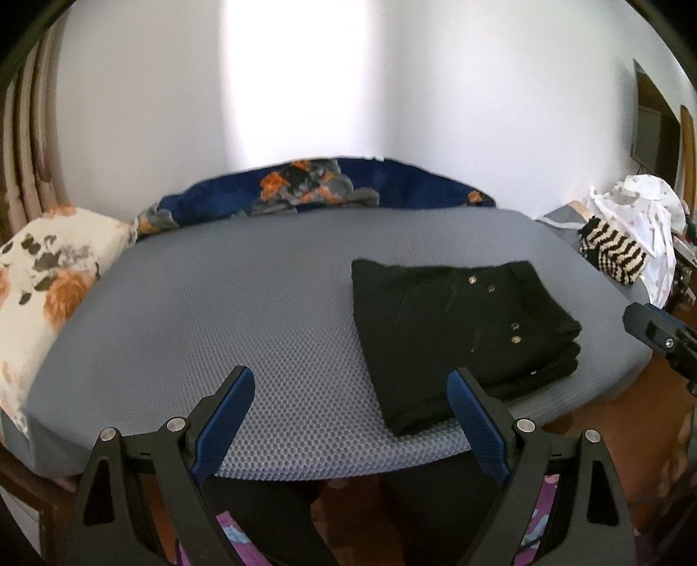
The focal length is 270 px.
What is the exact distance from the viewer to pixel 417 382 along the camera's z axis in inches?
8.54

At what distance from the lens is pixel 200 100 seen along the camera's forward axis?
1.592ft

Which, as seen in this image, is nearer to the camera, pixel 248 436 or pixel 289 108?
pixel 248 436

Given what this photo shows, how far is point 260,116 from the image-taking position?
1.808 ft

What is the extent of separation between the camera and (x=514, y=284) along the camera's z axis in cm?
30.3

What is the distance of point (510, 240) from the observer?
1.714 ft

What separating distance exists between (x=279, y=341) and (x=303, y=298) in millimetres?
83

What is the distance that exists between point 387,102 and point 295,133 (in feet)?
0.843

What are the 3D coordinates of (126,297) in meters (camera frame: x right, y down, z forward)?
(-0.413, 0.003, 0.368)

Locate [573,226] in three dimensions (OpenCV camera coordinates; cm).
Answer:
(79.9, -24.8, 68.8)

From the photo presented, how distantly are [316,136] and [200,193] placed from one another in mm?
331

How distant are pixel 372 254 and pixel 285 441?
0.334 metres

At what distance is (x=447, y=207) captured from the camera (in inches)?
25.66

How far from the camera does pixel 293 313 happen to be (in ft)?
1.113

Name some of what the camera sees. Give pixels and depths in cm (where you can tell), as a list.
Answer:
- navy floral blanket (323,192): 59.8 cm
- grey mattress (227,305): 35.1 cm
- black pants (453,331): 26.1 cm
- white floral pillow (48,279)

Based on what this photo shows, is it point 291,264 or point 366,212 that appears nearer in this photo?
point 291,264

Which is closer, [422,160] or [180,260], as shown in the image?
[180,260]

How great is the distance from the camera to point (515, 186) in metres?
0.729
